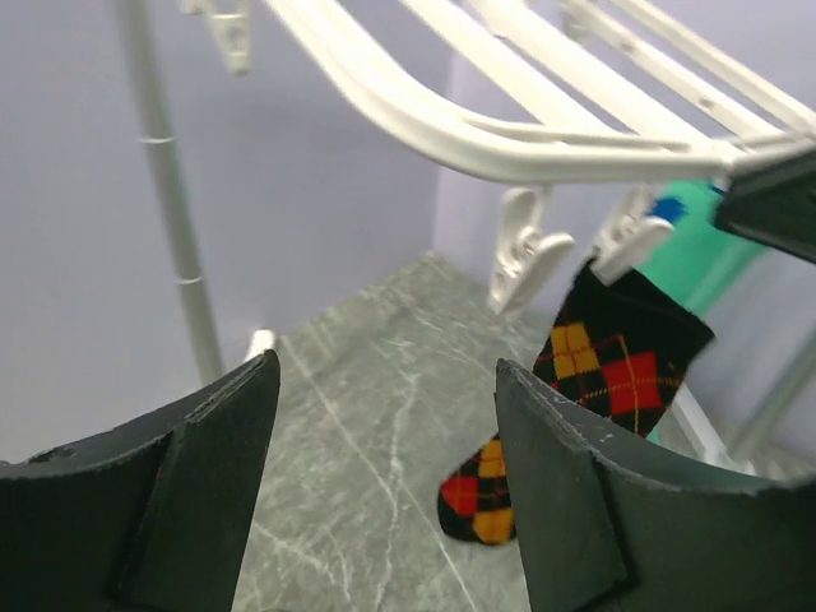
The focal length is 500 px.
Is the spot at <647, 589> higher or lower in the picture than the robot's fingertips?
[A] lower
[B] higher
A
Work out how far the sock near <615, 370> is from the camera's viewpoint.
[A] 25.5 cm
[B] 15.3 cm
A
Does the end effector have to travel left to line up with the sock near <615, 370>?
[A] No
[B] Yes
A
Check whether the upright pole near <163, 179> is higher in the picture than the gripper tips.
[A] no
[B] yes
B
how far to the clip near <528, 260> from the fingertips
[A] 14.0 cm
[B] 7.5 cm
B
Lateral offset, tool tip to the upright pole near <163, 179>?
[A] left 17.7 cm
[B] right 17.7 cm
A
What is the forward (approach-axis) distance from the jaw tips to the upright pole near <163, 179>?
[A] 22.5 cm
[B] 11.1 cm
A
